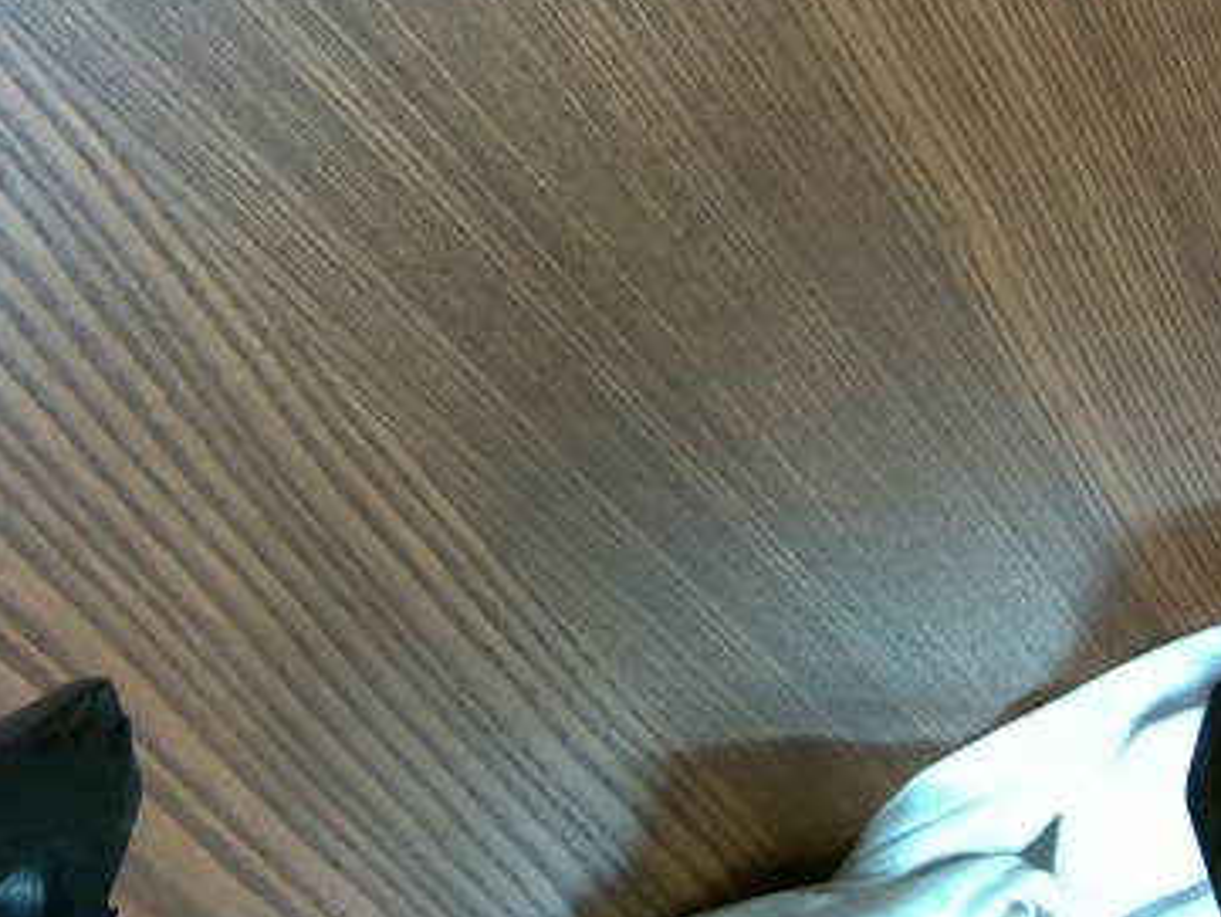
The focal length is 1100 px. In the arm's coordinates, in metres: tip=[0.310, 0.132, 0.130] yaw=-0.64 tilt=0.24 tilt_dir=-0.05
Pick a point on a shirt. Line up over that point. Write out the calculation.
Shirt: at (1141, 810)
Going straight down, the gripper lands at: (531, 294)
Error right in the image ~ 0.158 m
Error up in the image ~ -0.148 m
Image right, in the arm's axes = (cos(yaw), sin(yaw)) = (cos(-0.64), sin(-0.64)) = (0.802, -0.597)
Image up, in the arm's axes = (-sin(yaw), cos(yaw)) = (0.597, 0.802)
Move = error right * image right + error up * image up = 0.158 * (0.802, -0.597) + (-0.148) * (0.597, 0.802) = (0.038, -0.213) m
Goal = tip + move = (0.310, 0.132) + (0.038, -0.213) = (0.348, -0.081) m
Length of the move = sqrt(0.038**2 + (-0.213)**2) = 0.216 m
Lined up before moving (within 0.02 m)? 0.216 >= 0.02, so no
